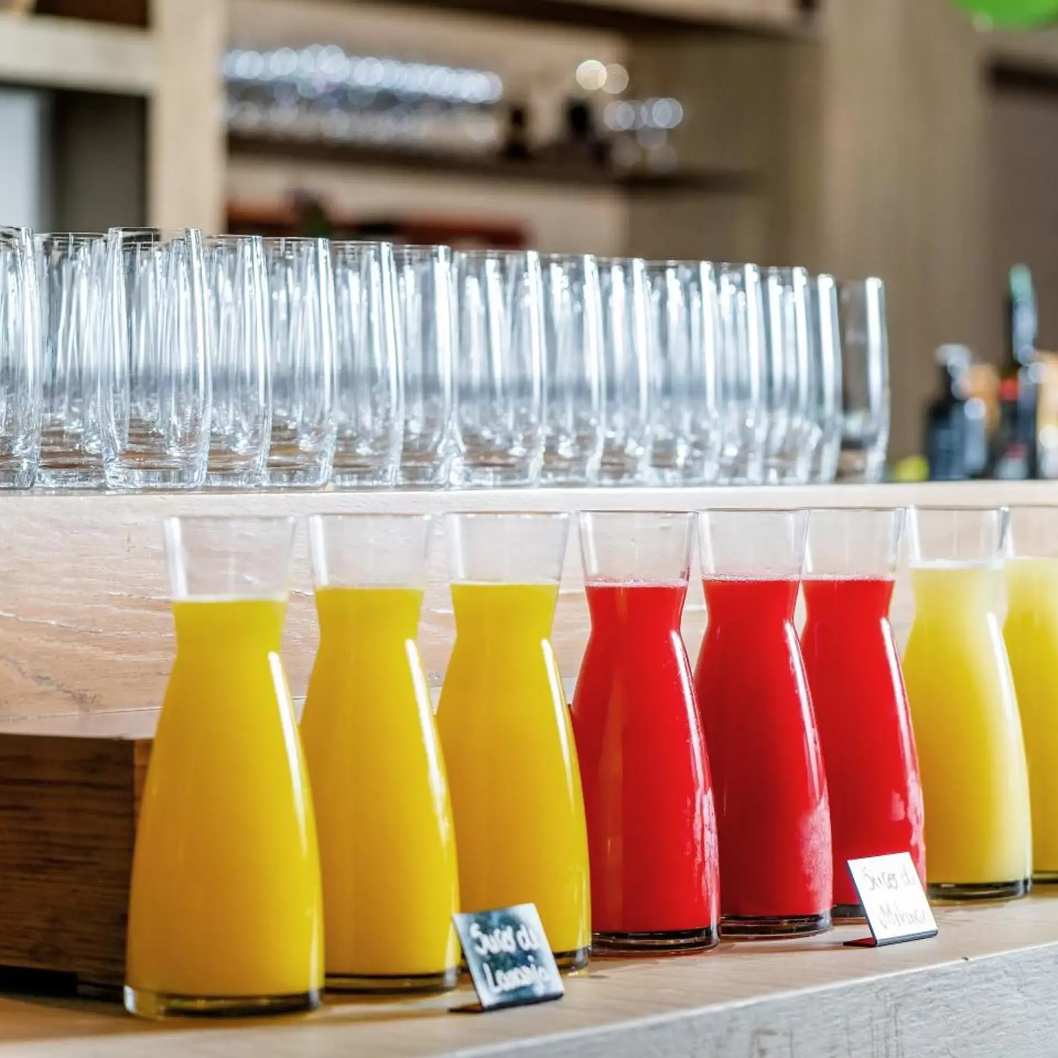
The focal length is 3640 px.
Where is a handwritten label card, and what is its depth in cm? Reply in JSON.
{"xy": [507, 957], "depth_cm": 191.8}
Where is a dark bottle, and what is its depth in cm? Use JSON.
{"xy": [1018, 388], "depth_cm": 457.9}
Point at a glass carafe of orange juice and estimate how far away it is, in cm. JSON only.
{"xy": [225, 795], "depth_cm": 187.0}
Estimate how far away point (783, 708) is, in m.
2.083
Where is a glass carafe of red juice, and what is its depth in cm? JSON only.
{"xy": [643, 739], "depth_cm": 203.1}
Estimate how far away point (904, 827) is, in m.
2.140
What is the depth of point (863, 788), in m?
2.131
